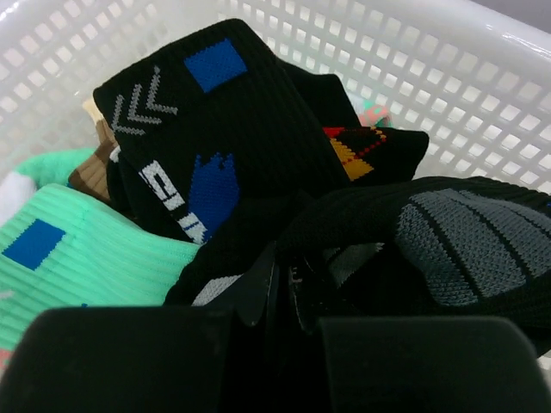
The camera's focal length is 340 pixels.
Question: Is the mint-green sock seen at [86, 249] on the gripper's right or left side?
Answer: Left

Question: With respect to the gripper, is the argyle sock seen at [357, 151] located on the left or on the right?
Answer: Right

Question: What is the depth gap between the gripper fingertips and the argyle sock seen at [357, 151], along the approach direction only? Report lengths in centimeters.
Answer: ~5.1 cm

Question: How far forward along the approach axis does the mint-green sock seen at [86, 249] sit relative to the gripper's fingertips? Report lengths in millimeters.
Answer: ~6 mm

